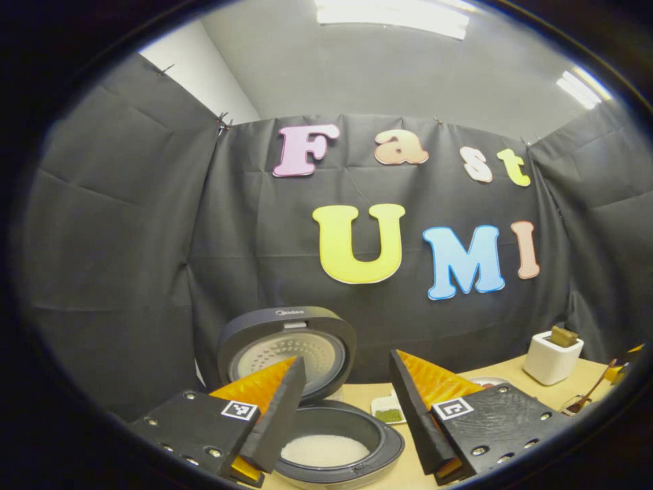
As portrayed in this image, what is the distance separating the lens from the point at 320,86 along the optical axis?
198.9 centimetres

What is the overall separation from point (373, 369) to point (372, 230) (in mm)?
624

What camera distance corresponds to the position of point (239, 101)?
2.015 metres

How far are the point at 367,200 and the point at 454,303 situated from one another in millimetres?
596

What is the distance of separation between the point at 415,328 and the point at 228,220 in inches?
35.79

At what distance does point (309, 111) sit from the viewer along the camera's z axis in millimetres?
2394

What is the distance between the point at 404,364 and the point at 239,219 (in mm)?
900

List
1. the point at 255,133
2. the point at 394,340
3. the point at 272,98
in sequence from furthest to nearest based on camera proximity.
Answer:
the point at 272,98 > the point at 255,133 > the point at 394,340

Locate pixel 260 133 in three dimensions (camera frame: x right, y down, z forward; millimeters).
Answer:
(-378, -697, 1026)

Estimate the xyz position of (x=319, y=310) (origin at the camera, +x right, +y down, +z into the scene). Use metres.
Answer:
(-0.012, 0.116, 0.325)

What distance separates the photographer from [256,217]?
0.882 m

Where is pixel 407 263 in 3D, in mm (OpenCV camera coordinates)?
(304, 78, 779)

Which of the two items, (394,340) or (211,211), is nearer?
(394,340)

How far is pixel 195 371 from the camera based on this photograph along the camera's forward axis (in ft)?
2.131

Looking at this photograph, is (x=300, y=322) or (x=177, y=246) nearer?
(x=300, y=322)

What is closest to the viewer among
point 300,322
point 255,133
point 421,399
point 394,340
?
point 421,399

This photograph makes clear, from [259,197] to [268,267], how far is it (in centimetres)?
35.5

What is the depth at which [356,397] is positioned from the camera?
55.2cm

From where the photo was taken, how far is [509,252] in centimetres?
73.4

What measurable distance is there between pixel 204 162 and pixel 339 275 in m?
0.935

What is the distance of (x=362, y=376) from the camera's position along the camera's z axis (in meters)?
0.700

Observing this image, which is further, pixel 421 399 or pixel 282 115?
pixel 282 115

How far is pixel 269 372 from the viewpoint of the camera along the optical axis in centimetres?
12.1
